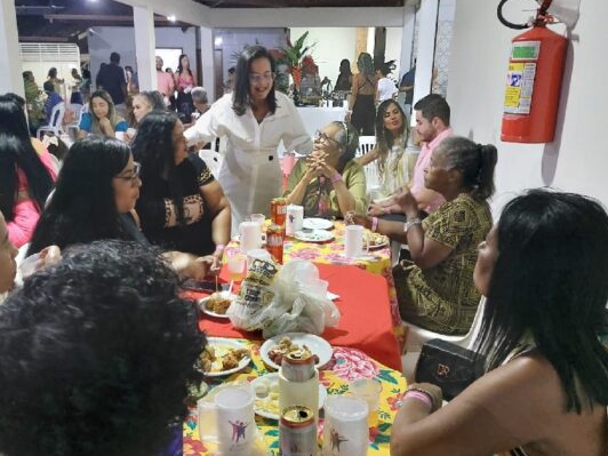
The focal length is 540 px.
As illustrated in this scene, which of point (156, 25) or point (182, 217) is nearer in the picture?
point (182, 217)

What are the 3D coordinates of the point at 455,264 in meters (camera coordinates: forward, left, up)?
(2.44, -0.67, -0.16)

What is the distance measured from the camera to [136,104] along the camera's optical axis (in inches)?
204

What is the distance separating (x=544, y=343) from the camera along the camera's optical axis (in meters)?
1.07

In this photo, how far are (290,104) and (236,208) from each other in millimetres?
791

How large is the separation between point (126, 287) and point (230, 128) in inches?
114

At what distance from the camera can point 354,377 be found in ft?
4.73

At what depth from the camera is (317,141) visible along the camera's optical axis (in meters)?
3.35

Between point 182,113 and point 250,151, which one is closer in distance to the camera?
point 250,151

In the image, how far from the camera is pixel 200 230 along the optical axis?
2.93 meters

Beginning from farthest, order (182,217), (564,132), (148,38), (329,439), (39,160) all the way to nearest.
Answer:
(148,38), (39,160), (182,217), (564,132), (329,439)

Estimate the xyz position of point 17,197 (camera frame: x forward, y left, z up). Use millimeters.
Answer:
(3242, 1761, 190)

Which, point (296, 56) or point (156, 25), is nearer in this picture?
point (296, 56)

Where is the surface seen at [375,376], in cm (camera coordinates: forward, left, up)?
(146, -19, -40)

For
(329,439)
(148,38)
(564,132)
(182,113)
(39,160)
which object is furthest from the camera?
(182,113)

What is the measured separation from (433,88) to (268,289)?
6414 millimetres

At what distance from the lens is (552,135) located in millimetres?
2344

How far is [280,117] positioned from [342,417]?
281 cm

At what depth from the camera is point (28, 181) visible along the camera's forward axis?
328 centimetres

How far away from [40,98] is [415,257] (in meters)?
9.37

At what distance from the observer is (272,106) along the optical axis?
11.6 ft

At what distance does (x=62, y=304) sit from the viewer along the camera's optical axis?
673 mm

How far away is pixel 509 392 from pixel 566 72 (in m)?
1.71
